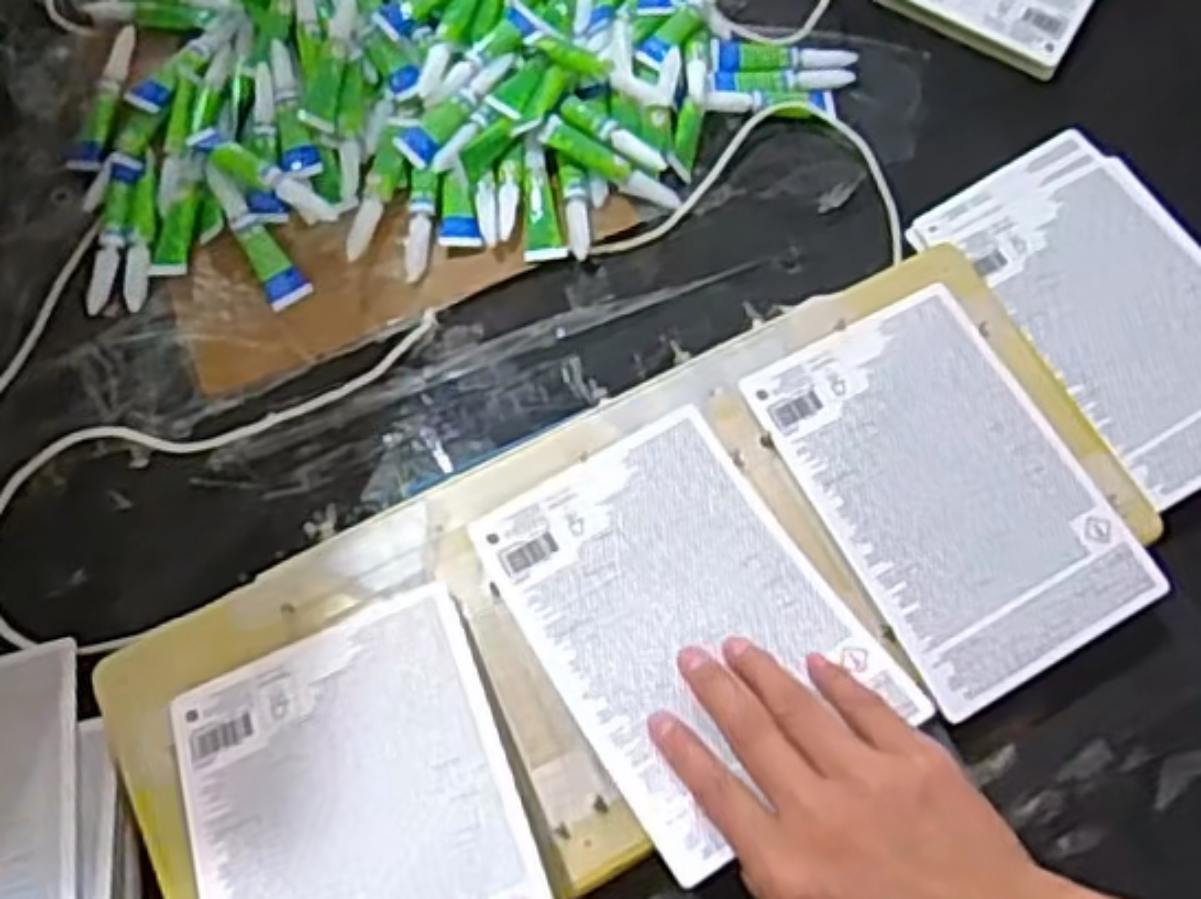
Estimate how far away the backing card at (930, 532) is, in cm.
54.1
